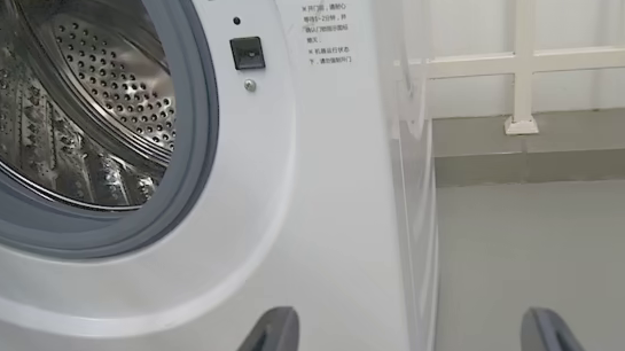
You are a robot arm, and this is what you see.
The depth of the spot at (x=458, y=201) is 108.7 cm.
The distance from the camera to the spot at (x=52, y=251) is 52.9 cm.
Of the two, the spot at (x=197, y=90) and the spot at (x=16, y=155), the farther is the spot at (x=16, y=155).
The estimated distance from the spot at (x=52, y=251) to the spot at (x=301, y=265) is 23.4 cm.
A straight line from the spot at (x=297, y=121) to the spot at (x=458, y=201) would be 75.4 cm long.
